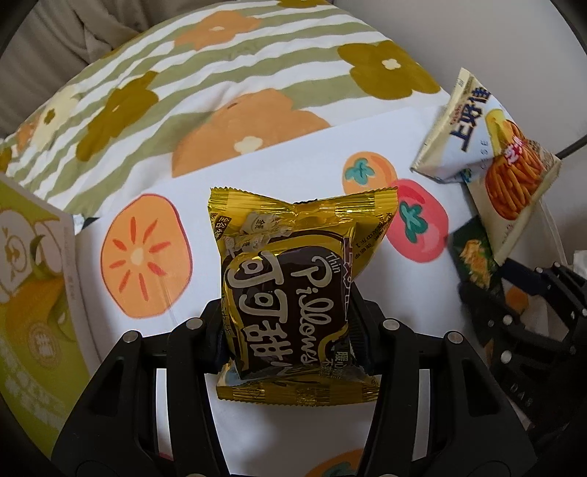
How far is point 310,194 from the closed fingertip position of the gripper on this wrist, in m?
0.06

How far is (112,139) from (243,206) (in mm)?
550

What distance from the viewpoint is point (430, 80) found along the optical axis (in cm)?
43.9

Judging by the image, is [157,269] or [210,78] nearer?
[157,269]

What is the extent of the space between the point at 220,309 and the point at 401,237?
0.13 m

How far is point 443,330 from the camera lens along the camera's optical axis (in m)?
0.12

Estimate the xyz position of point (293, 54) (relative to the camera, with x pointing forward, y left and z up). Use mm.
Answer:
(458, 1, 445)

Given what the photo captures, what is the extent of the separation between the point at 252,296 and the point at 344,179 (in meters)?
0.11

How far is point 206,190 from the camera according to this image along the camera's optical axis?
0.15 meters

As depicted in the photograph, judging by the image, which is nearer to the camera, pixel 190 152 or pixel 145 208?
pixel 145 208

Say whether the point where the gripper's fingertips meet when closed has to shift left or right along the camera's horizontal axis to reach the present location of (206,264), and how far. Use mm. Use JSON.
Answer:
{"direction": "left", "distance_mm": 53}

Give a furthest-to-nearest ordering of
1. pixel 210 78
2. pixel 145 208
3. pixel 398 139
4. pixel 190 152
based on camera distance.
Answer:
pixel 210 78
pixel 190 152
pixel 398 139
pixel 145 208

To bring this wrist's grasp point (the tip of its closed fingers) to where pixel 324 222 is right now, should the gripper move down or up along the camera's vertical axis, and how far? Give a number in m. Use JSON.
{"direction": "up", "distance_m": 0.036}

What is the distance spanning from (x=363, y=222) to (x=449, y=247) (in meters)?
0.11

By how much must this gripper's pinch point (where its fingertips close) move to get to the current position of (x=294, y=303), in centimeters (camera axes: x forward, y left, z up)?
(-6.0, -0.1, 1.0)

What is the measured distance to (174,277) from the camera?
0.13m

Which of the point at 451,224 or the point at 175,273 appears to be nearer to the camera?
the point at 175,273

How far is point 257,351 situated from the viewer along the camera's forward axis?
2.83 inches

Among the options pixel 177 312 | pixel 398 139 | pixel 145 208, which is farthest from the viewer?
pixel 398 139

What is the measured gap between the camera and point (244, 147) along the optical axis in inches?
14.79

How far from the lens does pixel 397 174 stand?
0.526 ft

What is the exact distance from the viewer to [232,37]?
0.49 metres

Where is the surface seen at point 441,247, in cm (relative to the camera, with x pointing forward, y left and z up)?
(14.6, -11.4, -1.6)

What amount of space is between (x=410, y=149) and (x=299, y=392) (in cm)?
19.1

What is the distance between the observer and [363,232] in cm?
8.7

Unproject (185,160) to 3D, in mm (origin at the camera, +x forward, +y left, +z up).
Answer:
(364, 196, 121)

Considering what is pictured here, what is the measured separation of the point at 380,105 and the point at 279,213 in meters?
0.46
